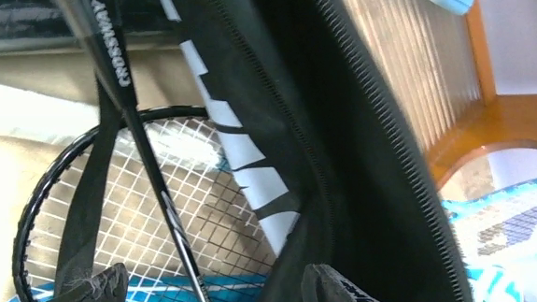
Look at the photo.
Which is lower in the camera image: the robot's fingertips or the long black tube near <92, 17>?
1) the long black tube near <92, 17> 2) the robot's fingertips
2) the robot's fingertips
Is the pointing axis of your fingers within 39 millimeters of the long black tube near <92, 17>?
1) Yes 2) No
2) No
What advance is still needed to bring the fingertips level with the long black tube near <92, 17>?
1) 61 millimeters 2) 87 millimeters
2) 87 millimeters
